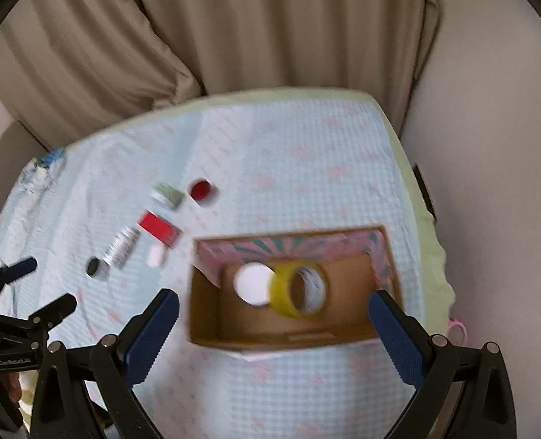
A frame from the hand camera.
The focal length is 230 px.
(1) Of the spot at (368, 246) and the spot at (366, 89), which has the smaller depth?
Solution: spot at (368, 246)
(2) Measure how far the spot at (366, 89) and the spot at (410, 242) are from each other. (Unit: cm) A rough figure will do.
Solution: 64
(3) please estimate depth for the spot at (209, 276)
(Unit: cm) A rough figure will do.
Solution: 38
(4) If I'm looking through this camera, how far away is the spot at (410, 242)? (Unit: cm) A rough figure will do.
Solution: 39
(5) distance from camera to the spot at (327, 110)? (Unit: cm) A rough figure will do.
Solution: 61
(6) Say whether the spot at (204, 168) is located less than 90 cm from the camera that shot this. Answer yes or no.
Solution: yes
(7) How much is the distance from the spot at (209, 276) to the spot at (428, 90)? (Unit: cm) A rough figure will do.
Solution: 82
